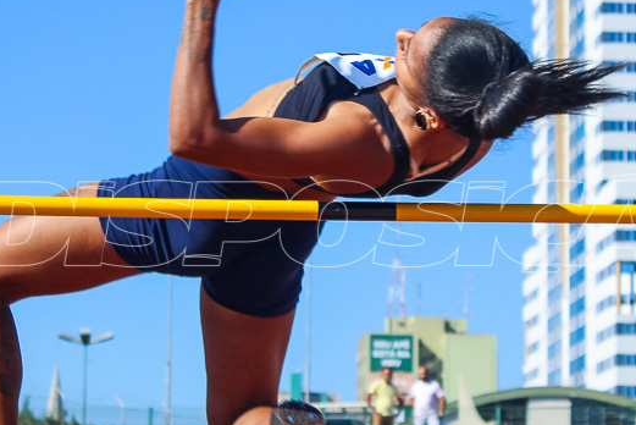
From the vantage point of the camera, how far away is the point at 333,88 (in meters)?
2.69

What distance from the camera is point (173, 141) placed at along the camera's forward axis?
2.32 metres

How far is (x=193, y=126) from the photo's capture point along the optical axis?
2.29 metres

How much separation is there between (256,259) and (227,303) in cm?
15

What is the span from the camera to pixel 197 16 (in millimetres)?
2390

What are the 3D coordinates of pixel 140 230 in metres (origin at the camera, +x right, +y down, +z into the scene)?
(-0.41, 0.04, 2.78)

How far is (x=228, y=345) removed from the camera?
2.99 metres

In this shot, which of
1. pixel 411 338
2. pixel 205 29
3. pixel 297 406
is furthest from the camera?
pixel 411 338

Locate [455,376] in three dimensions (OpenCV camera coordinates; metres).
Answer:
(8.34, 9.92, 73.41)

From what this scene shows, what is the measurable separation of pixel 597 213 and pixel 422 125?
1.85 feet

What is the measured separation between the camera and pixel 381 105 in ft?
8.71

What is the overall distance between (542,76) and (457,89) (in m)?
0.18

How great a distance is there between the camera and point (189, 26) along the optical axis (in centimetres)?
238

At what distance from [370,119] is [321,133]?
6.3 inches

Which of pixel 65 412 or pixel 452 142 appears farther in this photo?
pixel 65 412

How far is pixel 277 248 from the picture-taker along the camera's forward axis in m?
2.86

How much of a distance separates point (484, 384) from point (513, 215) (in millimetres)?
71820

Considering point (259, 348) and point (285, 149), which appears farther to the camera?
point (259, 348)

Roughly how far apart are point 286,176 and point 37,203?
1.95 ft

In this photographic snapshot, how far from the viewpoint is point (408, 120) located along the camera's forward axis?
106 inches

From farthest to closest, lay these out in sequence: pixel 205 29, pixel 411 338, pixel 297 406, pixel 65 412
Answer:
pixel 411 338 > pixel 65 412 > pixel 297 406 > pixel 205 29

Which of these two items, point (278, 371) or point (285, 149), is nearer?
point (285, 149)

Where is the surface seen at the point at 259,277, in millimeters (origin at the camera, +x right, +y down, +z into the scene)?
(-141, 156, 2885)
